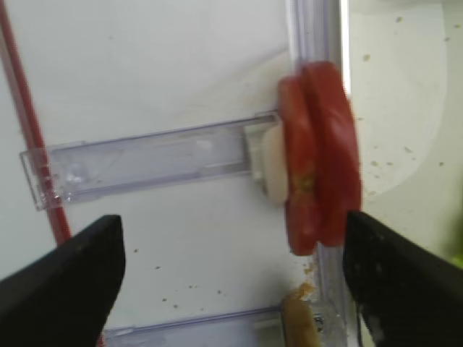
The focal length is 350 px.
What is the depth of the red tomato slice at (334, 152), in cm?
15.3
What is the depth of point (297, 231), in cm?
17.5
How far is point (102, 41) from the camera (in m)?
0.202
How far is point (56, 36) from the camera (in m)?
0.201
